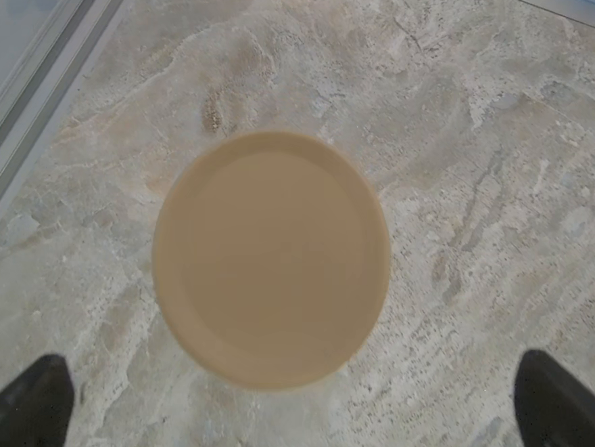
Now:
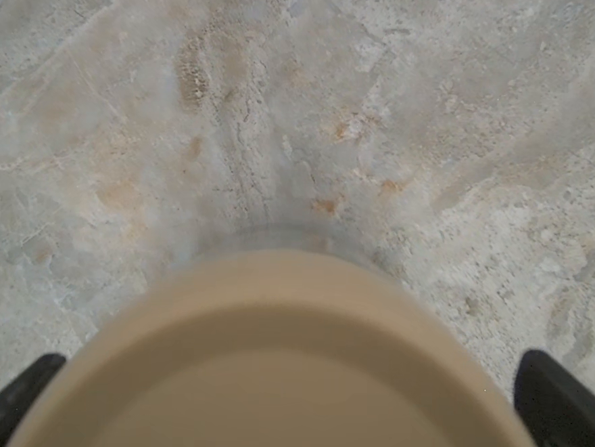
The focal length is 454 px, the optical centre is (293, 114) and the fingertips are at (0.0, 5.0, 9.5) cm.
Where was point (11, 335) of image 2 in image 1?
[80, 274]
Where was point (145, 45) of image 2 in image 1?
[183, 96]
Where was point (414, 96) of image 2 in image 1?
[348, 132]
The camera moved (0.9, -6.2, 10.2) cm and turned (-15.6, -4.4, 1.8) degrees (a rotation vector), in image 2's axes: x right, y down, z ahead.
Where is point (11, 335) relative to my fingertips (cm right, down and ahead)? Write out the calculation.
Same point in image 1: (80, 274)
Lens distortion: small
Without the rotation = (80, 274) rotated by (15.6, 4.4, -1.8) degrees = (134, 147)
Disparity in y = 147 − 335 = -188 px
Pixels from centre = 147 − 114 = 33 px
Depth = (focal length × move down − pixels from centre × move ahead) / disparity = (454 × (-6.2) − 33 × 10.2) / (-188) = (-2814.8 − 336.6) / (-188) = -3151.4 / (-188) = 16.8 cm
Right of the camera ≈ -10.4 cm
Down from the camera ≈ 7.6 cm
Offset = (right, down, depth) − fingertips = (-10.4, 7.6, 16.8) − (0.0, 5.0, 9.5) = (-10.4, 2.6, 7.3) cm
Is that point where the fingertips would close? no
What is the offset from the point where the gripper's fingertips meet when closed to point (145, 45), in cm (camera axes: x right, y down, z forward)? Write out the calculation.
Same point in image 1: (183, 96)
Lens distortion: small
Without the rotation = (183, 96) rotated by (15.6, 4.4, -1.8) degrees = (213, -28)
Disparity in y = -28 − 45 = -73 px
Pixels from centre = -28 − 114 = -142 px
Depth = (focal length × move down − pixels from centre × move ahead) / disparity = (454 × (-6.2) − (-142) × 10.2) / (-73) = (-2814.8 − (-1448.4)) / (-73) = -1366.4 / (-73) = 18.7 cm
Right of the camera = (x − centre x) × depth / focal length = (145 − 293) × 18.7 / 454 = -6.1 cm
Down from the camera = (y − centre y) × depth / focal length = (45 − 114) × 18.7 / 454 = -2.8 cm
Offset = (right, down, depth) − fingertips = (-6.1, -2.8, 18.7) − (0.0, 5.0, 9.5) = (-6.1, -7.8, 9.2) cm
Is that point where the fingertips would close? no
